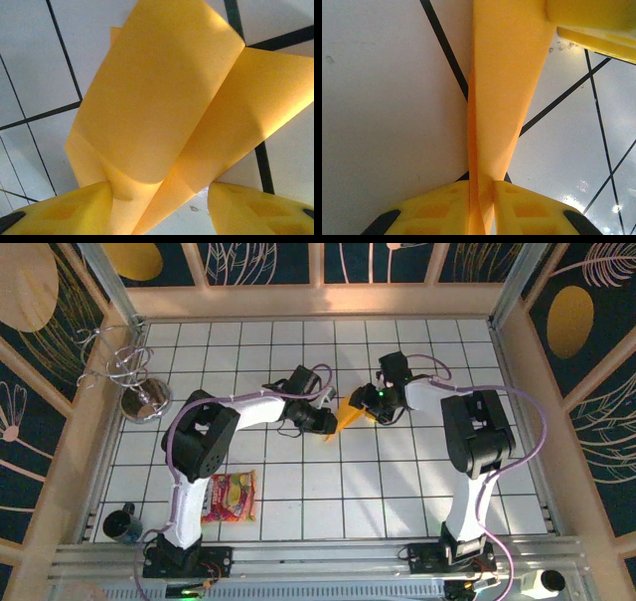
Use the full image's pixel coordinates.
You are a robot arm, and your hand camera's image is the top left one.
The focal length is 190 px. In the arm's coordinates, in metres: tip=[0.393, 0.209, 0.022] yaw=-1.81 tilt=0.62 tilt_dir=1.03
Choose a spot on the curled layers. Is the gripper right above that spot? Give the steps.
Curled layers: at (157, 97)
Where the gripper would land: (161, 190)
Error right in the picture: about 0.002 m
Error up in the picture: about 0.046 m
Picture right, in the arm's axes = (cos(yaw), sin(yaw)) = (cos(-1.81), sin(-1.81)) = (-0.237, -0.972)
Picture up, in the arm's axes = (-sin(yaw), cos(yaw)) = (0.972, -0.237)
Move = error right * picture right + error up * picture up = 0.002 * (-0.237, -0.972) + 0.046 * (0.972, -0.237) = (0.044, -0.013) m
New position = tip + move = (0.393, 0.209) + (0.044, -0.013) = (0.437, 0.196) m
Distance to move = sqrt(0.044^2 + (-0.013)^2) = 0.046 m
Lined up (within 0.02 m)? 0.046 >= 0.02, so no
